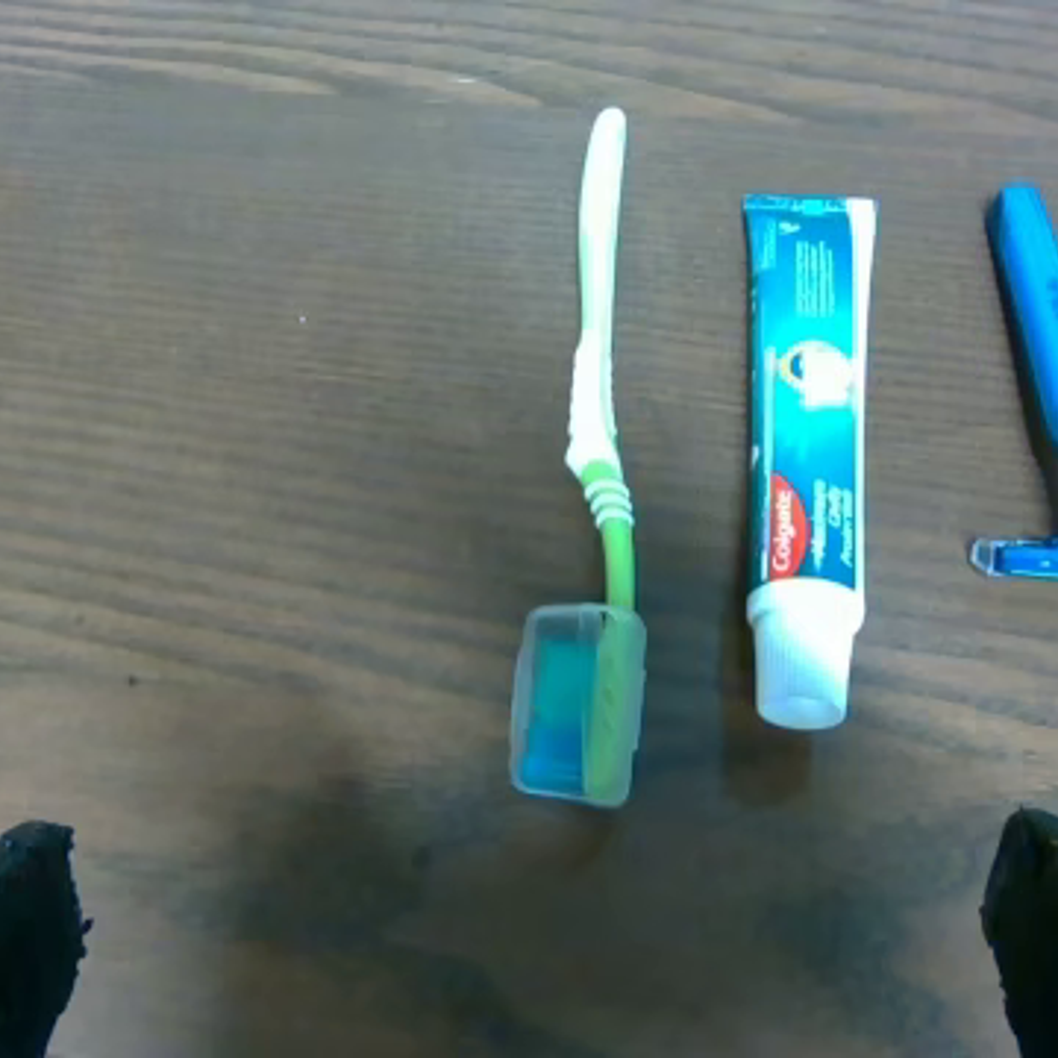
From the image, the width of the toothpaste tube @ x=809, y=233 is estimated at 2.2 cm.
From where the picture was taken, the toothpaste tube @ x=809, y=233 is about 23.3 cm away.
